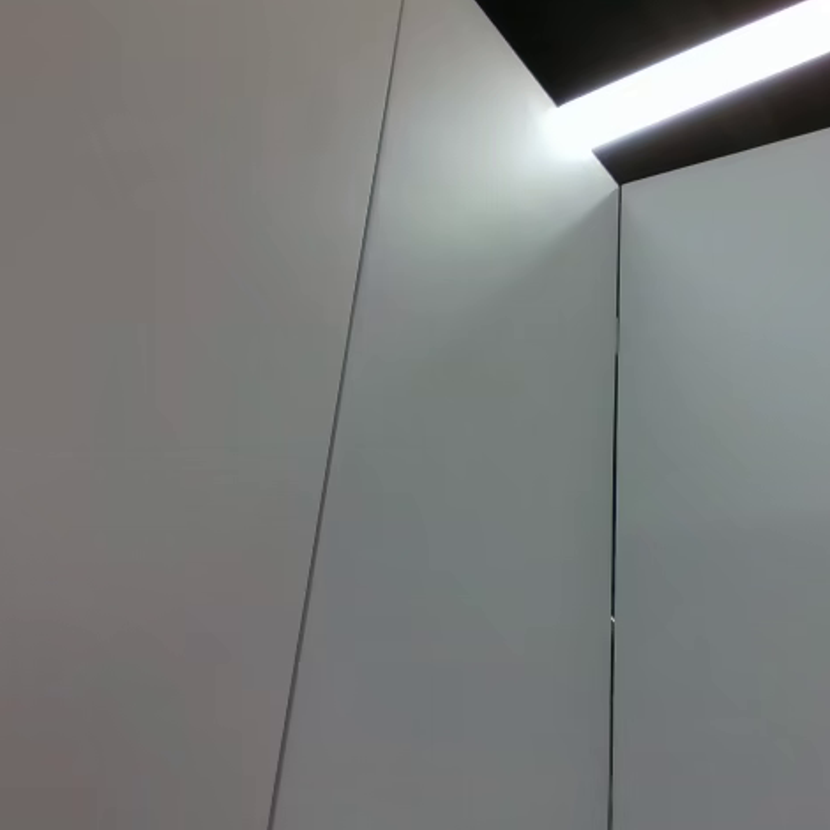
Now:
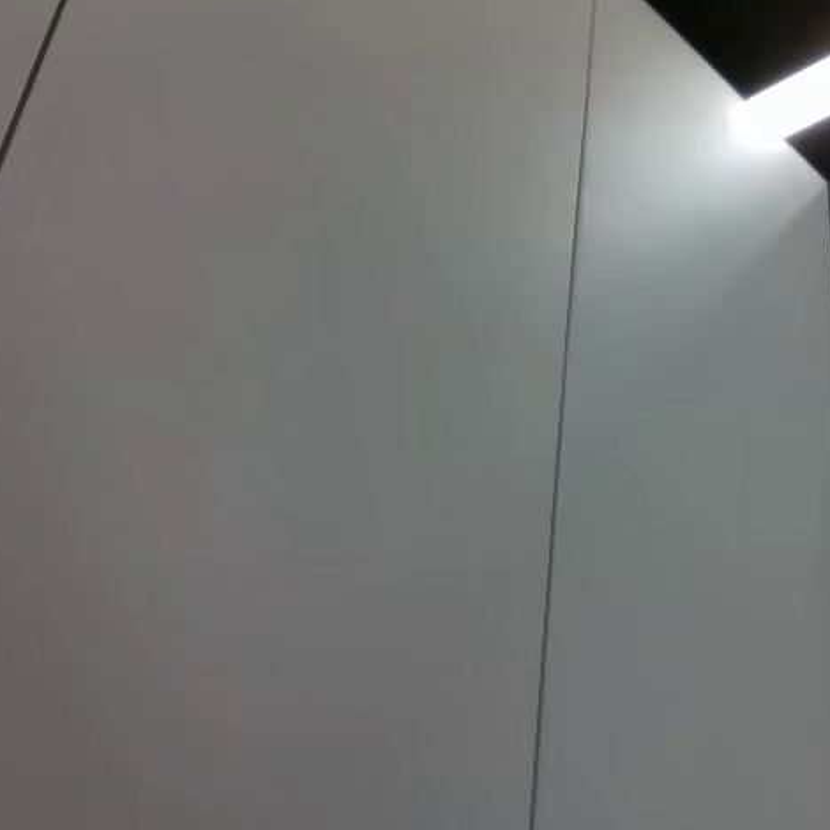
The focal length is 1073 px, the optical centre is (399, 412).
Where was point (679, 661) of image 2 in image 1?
[444, 647]
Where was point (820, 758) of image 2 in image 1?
[575, 743]
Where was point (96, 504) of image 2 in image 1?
out of view
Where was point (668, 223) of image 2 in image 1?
[465, 213]
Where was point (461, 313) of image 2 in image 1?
[242, 284]
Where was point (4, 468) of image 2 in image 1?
out of view
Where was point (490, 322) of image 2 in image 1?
[272, 296]
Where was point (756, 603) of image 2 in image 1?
[525, 591]
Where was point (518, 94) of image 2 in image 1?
[318, 64]
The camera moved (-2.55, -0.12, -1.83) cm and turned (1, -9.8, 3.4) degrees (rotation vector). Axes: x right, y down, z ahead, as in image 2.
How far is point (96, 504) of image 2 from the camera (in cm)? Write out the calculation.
In image 1: out of view, so can't triangulate
Depth ≈ 45.7 cm
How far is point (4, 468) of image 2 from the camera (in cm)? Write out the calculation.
In image 1: out of view, so can't triangulate
Depth ≈ 43.3 cm
